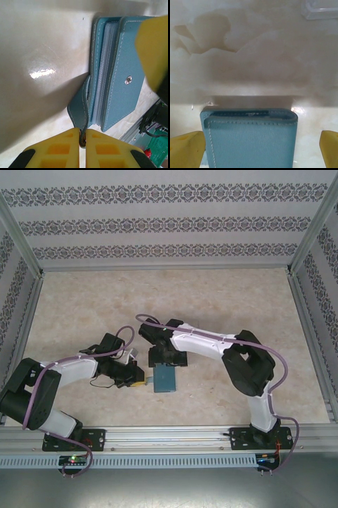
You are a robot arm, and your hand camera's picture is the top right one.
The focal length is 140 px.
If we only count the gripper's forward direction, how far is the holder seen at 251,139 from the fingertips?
0.8 cm

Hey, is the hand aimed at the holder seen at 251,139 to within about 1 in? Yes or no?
yes

